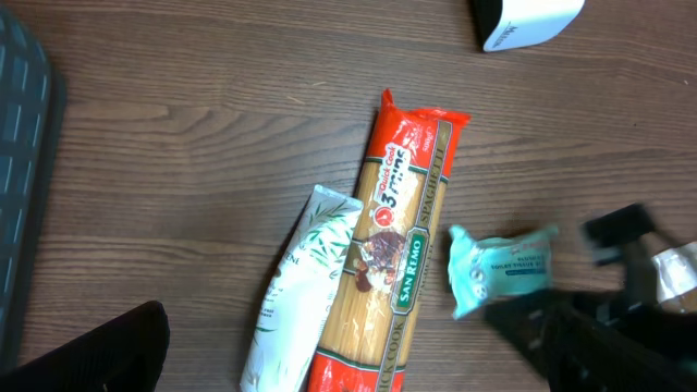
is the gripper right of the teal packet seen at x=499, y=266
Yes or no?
No.
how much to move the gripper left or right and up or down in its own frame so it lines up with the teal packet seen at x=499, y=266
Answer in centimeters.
right: 13.9, then down: 12.9
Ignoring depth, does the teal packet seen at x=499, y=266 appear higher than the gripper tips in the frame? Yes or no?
Yes.
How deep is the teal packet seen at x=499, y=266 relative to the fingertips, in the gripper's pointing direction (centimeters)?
19.5
